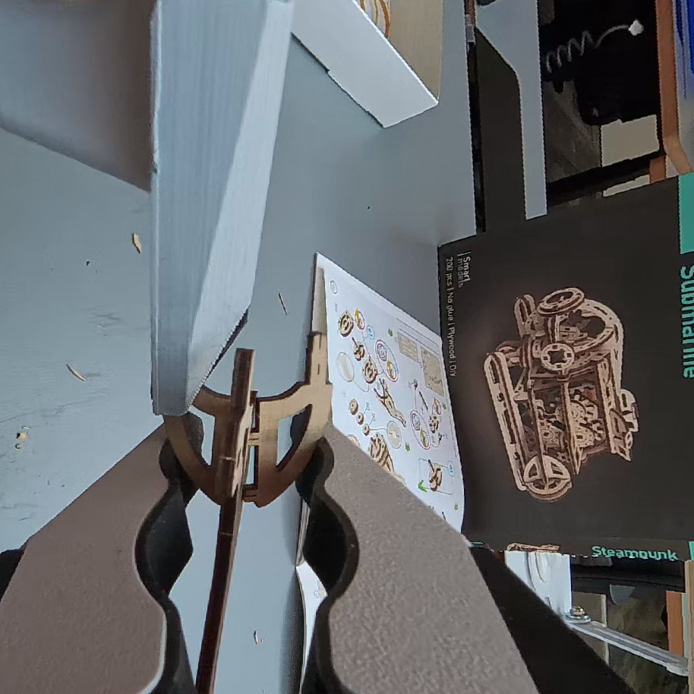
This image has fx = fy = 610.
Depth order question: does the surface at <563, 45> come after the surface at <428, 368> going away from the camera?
yes
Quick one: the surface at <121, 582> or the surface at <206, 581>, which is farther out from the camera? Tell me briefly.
The surface at <206, 581>.
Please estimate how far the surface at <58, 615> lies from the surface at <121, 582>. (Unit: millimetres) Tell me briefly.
approx 10 mm
